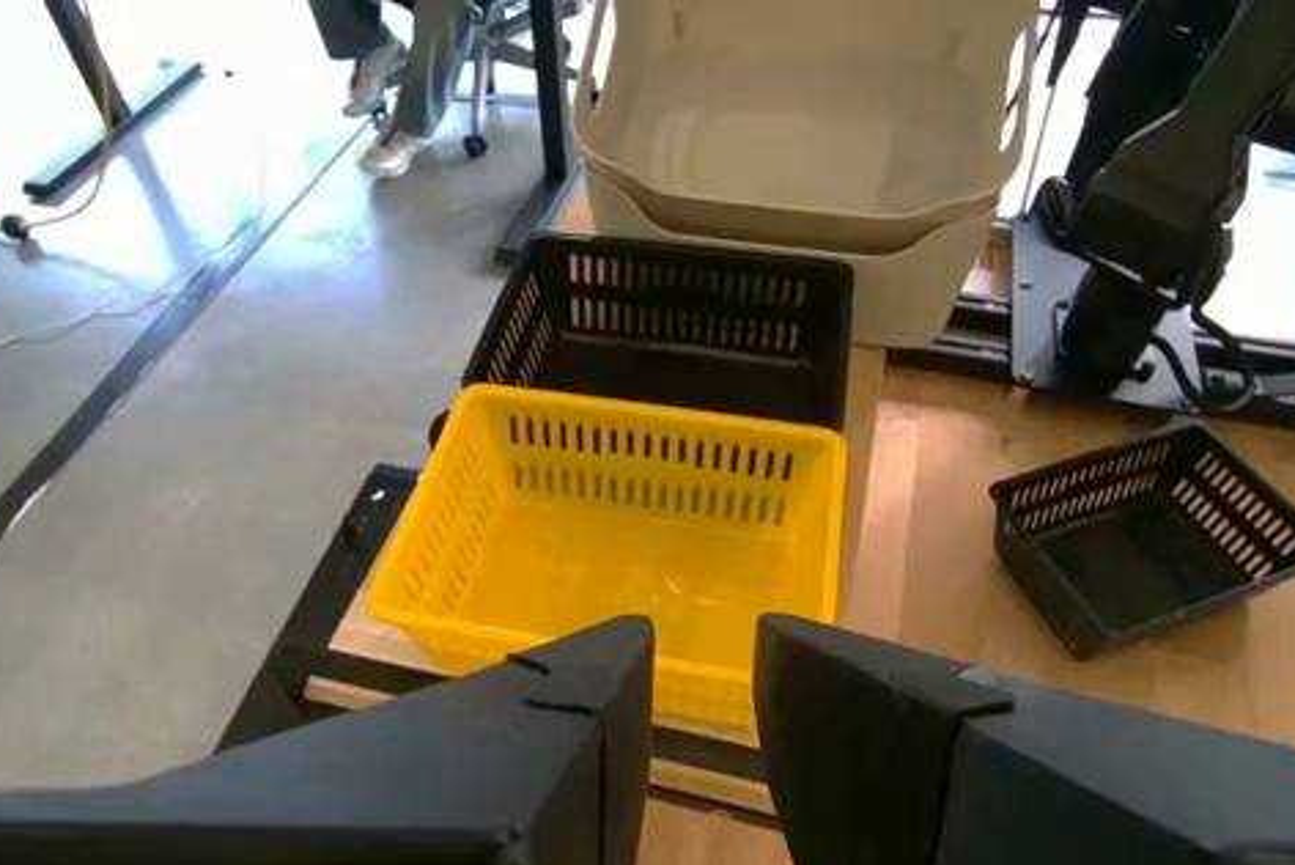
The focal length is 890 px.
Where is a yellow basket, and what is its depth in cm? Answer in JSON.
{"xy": [602, 506], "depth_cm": 39.3}
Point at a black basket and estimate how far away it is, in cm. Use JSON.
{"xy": [1150, 534], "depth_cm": 58.1}
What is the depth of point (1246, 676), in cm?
51.8
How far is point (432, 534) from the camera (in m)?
0.344
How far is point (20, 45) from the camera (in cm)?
353.4
